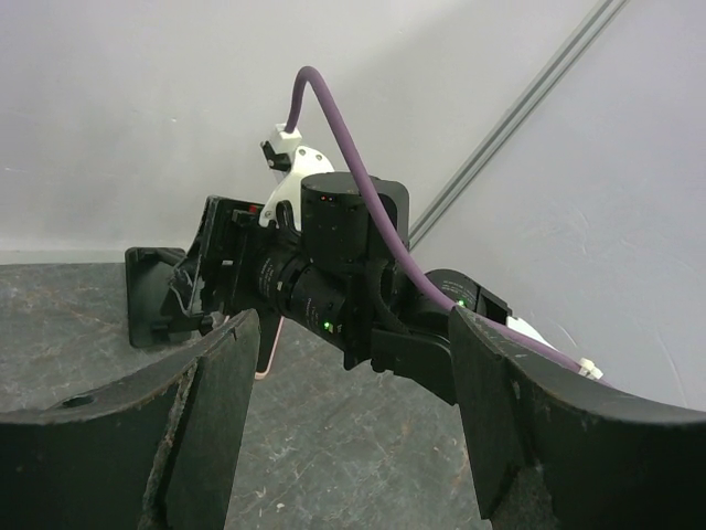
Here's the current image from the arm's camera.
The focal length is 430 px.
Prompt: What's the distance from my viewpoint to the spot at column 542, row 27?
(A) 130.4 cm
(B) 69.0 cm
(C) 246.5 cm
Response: B

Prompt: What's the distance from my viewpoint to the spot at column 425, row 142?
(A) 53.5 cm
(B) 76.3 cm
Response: B

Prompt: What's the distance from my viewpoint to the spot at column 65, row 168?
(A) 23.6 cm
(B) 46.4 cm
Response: B

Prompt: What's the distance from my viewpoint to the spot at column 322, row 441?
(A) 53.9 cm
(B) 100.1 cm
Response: A

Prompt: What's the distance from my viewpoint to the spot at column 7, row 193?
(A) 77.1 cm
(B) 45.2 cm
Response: B

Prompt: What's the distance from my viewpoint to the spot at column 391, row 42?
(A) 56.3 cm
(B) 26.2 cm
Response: A

